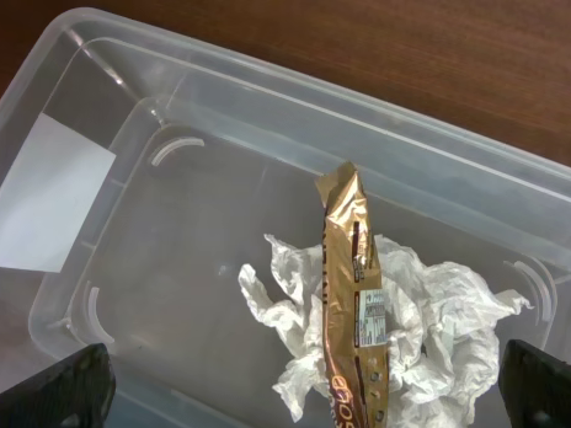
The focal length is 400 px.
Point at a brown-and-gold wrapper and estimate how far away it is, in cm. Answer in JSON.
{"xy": [353, 301], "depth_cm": 21.1}
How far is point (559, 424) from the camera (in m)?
0.076
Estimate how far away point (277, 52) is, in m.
0.296
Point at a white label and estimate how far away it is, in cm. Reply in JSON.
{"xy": [373, 337], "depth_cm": 21.4}
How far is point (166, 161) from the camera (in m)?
0.280
